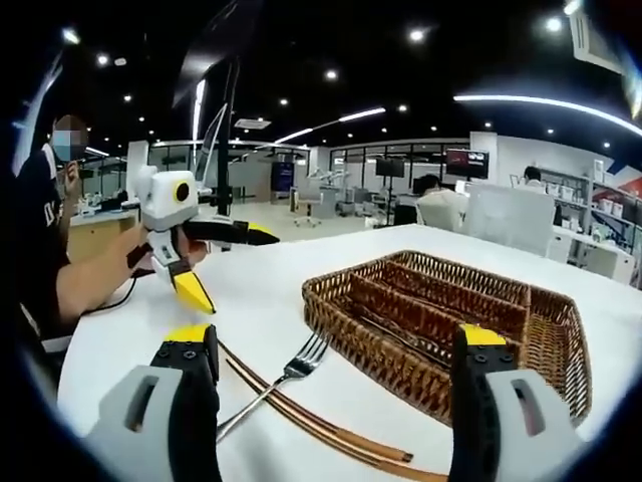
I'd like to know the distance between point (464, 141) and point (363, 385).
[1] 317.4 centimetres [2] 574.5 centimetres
[2] 574.5 centimetres
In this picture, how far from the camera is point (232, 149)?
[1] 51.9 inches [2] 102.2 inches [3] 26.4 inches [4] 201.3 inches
[4] 201.3 inches
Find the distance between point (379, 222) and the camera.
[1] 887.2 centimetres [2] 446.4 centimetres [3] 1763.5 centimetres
[2] 446.4 centimetres
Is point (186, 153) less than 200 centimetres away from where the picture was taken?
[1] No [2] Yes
[1] No
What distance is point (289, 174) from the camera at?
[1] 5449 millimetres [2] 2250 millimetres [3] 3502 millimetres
[1] 5449 millimetres
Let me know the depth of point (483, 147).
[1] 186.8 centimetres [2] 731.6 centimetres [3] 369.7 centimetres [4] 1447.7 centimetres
[3] 369.7 centimetres
